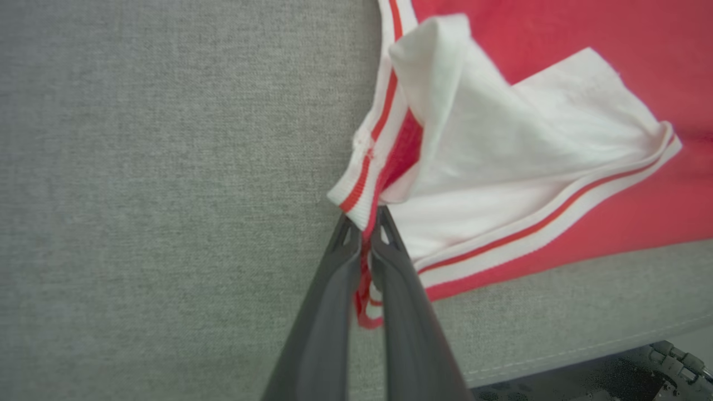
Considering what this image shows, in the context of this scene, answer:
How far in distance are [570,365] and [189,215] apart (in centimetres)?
19.5

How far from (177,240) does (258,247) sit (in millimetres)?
32

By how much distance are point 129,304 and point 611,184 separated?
215 millimetres

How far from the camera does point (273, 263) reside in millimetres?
112

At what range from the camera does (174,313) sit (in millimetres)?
106

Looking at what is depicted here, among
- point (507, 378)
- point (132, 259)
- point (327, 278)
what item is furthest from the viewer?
point (507, 378)

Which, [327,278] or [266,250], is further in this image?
[266,250]

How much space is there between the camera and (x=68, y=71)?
0.108 m

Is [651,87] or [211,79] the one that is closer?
[211,79]

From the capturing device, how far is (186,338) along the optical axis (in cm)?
10.7

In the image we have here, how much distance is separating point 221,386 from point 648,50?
10.54 inches

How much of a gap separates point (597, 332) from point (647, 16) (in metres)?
0.175

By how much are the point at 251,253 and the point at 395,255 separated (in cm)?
6.4

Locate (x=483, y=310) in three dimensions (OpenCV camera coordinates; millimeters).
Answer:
(58, 54, 121)

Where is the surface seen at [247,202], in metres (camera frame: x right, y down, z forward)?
(-0.044, 0.005, 0.112)

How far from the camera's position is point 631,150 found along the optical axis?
4.74 inches

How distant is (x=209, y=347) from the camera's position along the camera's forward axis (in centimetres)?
10.8

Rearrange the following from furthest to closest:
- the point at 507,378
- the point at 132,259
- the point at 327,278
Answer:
the point at 507,378
the point at 132,259
the point at 327,278

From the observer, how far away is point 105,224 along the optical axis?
0.343 feet

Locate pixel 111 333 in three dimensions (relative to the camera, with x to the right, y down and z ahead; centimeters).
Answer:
(-9.7, 5.6, 10.3)

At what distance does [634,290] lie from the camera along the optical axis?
0.432 ft

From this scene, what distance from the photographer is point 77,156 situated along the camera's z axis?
0.105 meters

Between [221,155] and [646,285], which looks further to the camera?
[646,285]
